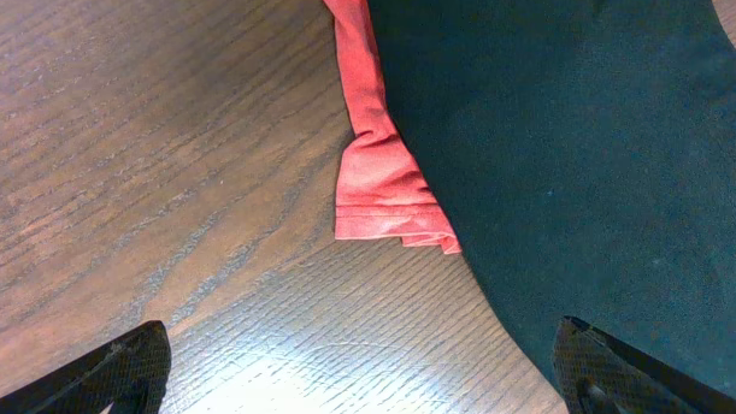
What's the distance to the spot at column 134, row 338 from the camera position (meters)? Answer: approx. 0.084 m
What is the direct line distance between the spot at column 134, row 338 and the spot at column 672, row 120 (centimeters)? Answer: approx. 31.5 cm
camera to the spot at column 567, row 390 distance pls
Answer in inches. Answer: approx. 3.4 in
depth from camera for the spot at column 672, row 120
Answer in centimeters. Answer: approx. 25.6 cm
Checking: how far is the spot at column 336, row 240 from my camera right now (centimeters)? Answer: approx. 22.2 cm
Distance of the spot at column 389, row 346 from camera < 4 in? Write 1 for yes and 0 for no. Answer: 0
